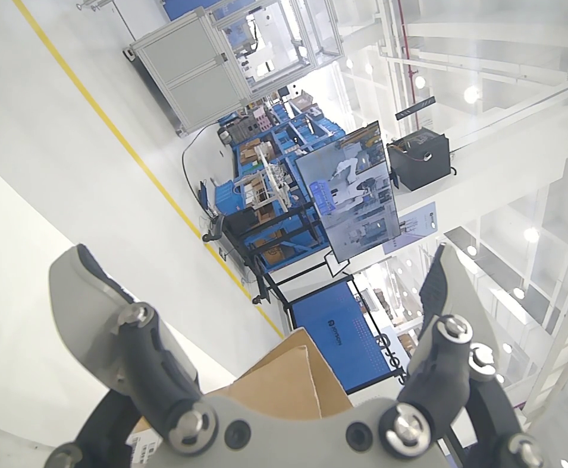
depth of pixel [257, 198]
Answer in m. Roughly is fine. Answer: 3.22 meters
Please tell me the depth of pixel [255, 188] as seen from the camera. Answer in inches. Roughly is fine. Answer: 131 inches
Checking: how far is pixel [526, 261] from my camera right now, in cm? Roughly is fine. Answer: 447 centimeters
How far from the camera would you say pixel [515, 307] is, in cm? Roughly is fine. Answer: 490 centimeters
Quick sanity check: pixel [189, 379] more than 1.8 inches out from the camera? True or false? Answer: true
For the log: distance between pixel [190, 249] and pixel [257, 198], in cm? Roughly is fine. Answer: 111 centimeters
